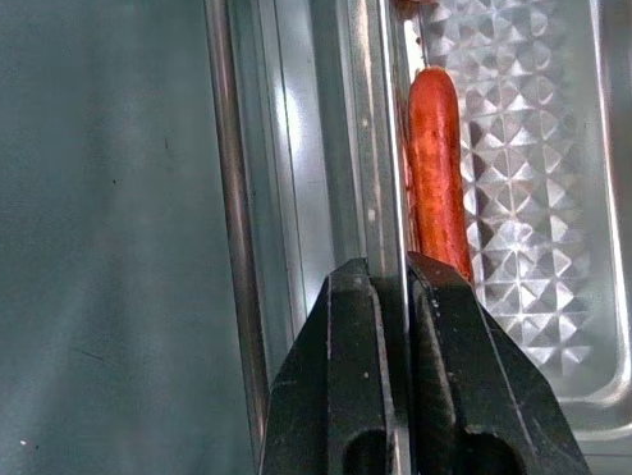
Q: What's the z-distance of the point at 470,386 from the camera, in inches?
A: I'd estimate 2.4 inches.
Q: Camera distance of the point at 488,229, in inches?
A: I'd say 9.7 inches.
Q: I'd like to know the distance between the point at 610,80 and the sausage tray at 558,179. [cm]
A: Approximately 4.4 centimeters.
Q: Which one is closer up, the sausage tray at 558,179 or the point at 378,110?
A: Going with the point at 378,110.
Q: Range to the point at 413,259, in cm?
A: About 8.5 centimeters from the camera.
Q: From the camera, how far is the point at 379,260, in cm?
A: The depth is 7.8 centimeters.
